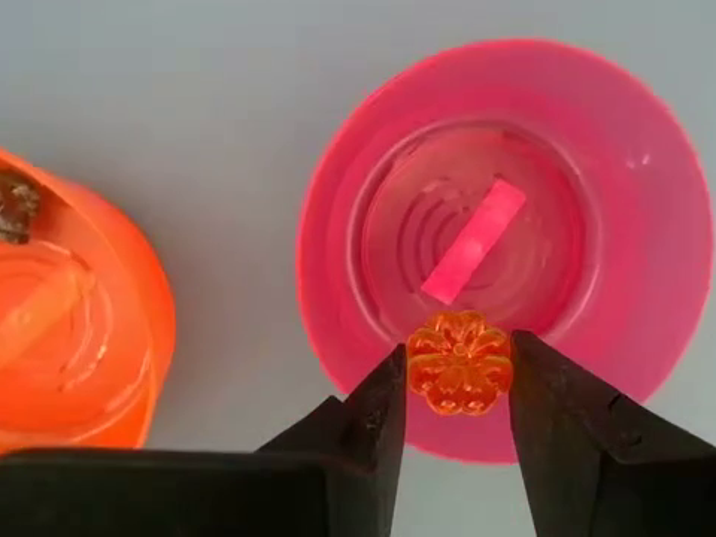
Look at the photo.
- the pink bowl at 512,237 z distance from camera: 7.3 inches.
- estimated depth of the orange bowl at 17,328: 7.1 inches.
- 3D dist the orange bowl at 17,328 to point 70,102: 3.3 inches.
